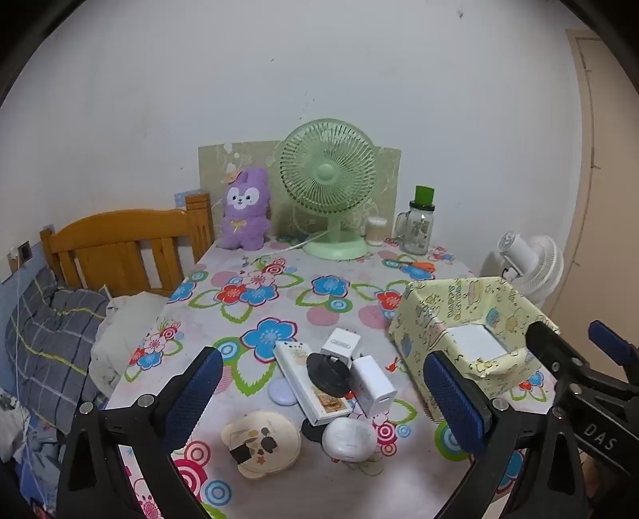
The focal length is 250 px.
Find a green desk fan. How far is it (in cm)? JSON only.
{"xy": [327, 161], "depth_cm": 44.5}
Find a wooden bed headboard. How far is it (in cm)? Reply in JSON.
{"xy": [114, 264], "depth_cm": 66.7}
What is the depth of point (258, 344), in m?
0.33
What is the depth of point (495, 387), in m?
0.21
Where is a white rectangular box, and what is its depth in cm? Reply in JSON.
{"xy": [371, 386], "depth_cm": 22.9}
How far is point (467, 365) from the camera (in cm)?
18.3
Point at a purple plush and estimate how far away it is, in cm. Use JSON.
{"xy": [245, 224], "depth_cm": 59.7}
